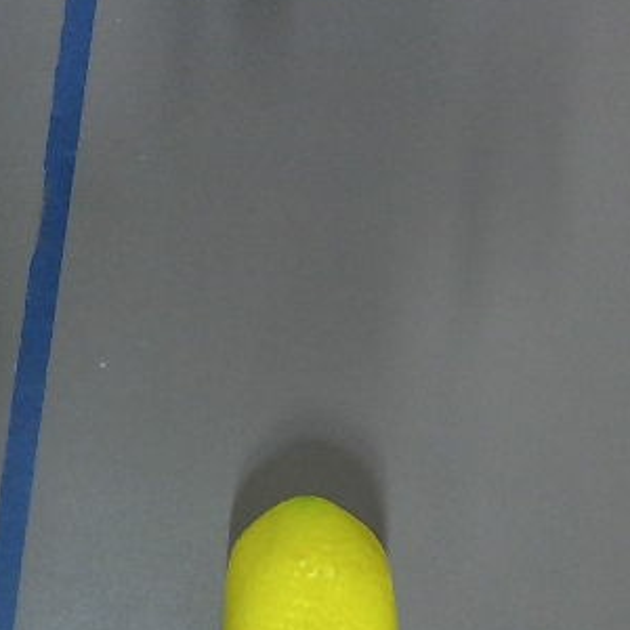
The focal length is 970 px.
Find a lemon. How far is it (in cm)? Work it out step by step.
Location: (311, 620)
Edge pixels: (225, 618), (395, 618)
Size in the image = 395 − 225 = 170 px
True size ≈ 4.9 cm
Distance from the camera = focal length × true size / size in the image = 970 × 4.9 / 170 = 28.0 cm
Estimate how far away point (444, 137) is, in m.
0.323
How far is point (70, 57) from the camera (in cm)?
31.4
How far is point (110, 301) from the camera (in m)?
0.314
